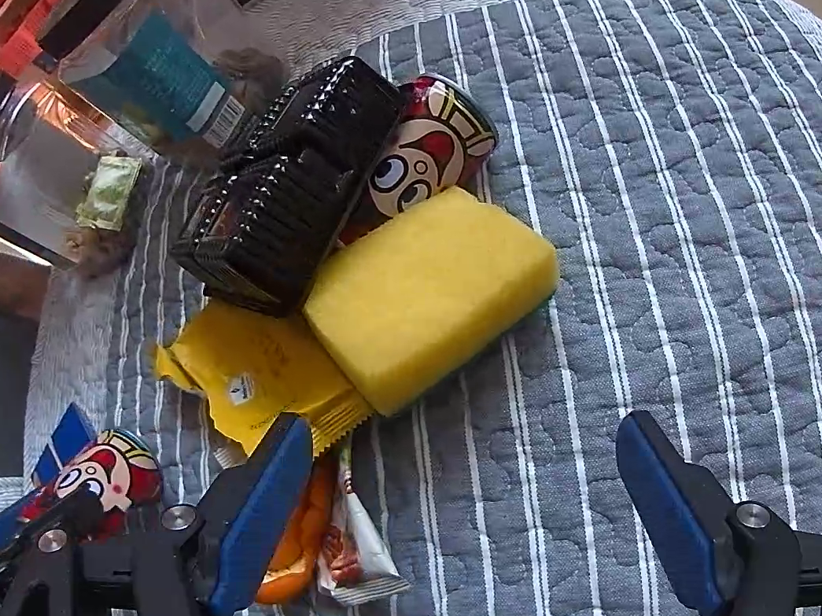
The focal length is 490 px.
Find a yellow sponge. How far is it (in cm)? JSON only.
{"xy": [403, 304], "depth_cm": 16.3}
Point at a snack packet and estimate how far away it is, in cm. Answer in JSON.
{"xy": [355, 567], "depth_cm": 16.3}
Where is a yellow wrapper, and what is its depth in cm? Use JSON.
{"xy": [255, 365], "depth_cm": 20.4}
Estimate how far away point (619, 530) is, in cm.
16.7
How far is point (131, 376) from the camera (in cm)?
26.0
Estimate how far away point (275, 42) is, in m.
0.315
